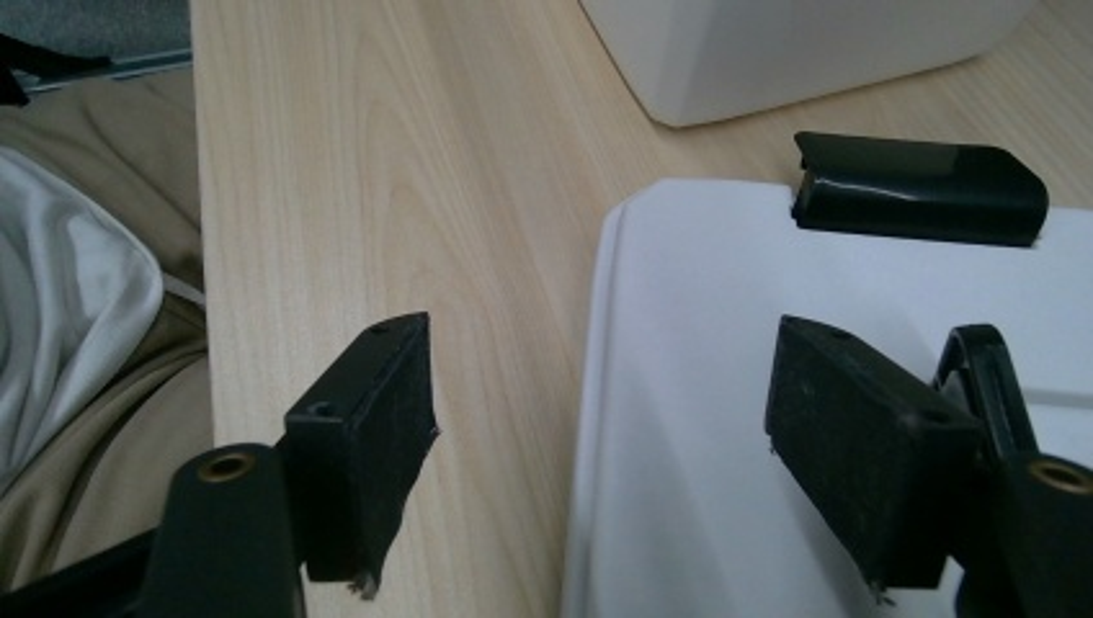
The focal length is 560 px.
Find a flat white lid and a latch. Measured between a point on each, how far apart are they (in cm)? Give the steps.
Flat white lid: at (720, 387), depth: about 14.5 cm
Latch: at (918, 186), depth: about 16.0 cm
Difference across the image: about 8.4 cm
Depth difference = 16.0 - 14.5 = 1.5 cm
Total distance = sqrt(difference across the image^2 + depth difference^2) = sqrt(8.4^2 + 1.5^2) = 8.5 cm
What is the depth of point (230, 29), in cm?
24.7
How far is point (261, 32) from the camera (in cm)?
24.7
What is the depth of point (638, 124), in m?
0.221
